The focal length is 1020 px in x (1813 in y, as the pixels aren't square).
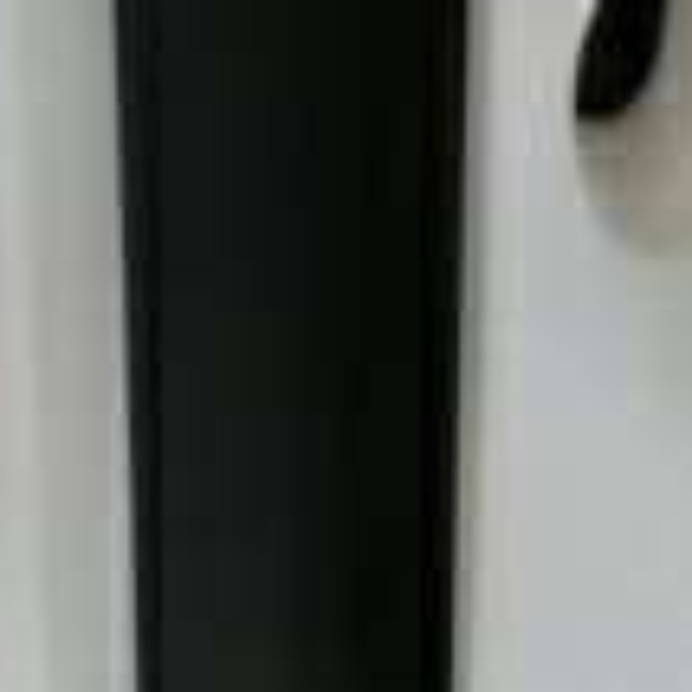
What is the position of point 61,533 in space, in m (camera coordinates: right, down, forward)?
(-0.028, 0.010, 0.103)

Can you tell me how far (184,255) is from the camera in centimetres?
12.0

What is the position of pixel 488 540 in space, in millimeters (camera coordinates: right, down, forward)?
(13, 10, 93)

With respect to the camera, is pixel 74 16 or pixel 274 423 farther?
pixel 274 423

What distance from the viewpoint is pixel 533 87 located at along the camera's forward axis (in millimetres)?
85

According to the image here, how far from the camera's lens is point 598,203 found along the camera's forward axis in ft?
0.296

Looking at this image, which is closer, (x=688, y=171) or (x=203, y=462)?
(x=688, y=171)

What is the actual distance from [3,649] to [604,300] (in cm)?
5.8

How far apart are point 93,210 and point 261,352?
2.2cm

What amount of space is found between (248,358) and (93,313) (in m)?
0.019

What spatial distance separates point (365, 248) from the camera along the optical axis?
11.9 centimetres

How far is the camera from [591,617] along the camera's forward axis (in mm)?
93

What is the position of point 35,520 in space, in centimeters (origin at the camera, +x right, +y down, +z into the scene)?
(-2.8, 0.9, 9.7)

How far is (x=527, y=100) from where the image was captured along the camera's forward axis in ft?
0.280

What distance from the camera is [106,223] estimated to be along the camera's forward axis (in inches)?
4.52

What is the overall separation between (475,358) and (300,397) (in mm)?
36

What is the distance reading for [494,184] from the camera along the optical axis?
87 millimetres

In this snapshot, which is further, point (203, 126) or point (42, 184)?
point (203, 126)

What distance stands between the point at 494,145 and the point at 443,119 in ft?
0.099

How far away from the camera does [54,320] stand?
9.9cm
